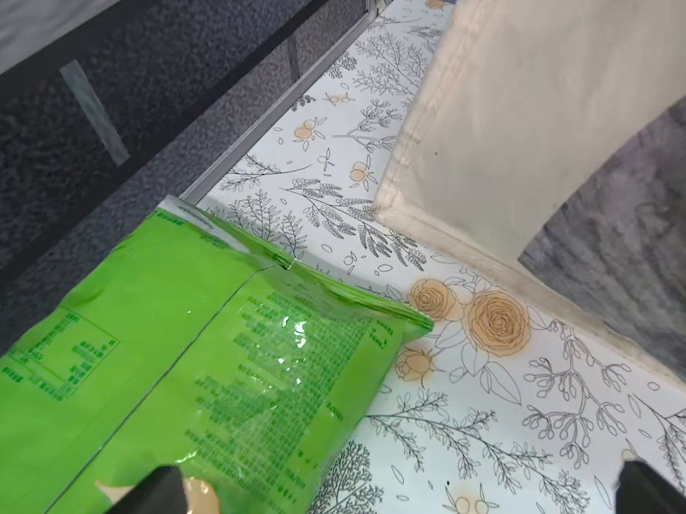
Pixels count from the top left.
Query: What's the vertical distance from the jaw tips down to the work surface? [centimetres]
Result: The tips are 14 cm up.
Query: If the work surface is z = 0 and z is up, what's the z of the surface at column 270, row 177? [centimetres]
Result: It's 0 cm up.
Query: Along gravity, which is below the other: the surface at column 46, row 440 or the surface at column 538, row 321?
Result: It's the surface at column 538, row 321.
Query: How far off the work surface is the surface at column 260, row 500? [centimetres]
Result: Its height is 5 cm.
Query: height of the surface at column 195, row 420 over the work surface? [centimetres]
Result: It's 6 cm up.
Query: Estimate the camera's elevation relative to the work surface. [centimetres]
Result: The camera is at 24 cm.
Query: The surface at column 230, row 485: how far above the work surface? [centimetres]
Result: It's 6 cm up.
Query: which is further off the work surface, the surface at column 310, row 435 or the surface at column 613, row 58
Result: It's the surface at column 613, row 58.
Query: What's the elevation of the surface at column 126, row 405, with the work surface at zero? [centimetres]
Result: Its height is 6 cm.
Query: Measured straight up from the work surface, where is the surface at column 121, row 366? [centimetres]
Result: Its height is 6 cm.
